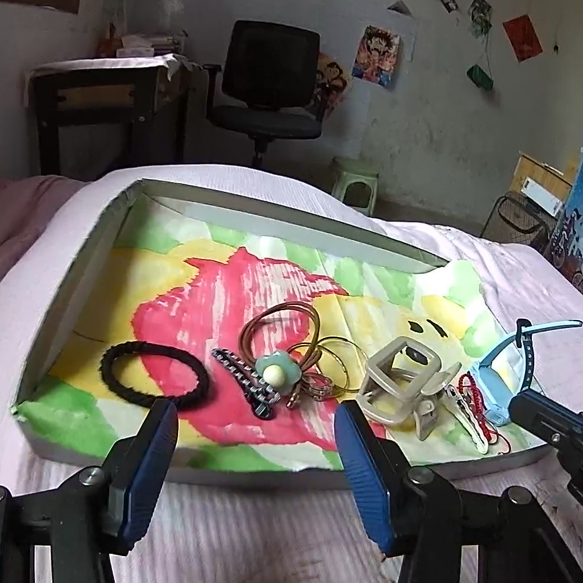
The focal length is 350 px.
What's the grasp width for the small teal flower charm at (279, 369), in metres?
0.022 m
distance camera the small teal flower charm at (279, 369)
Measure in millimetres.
181 mm
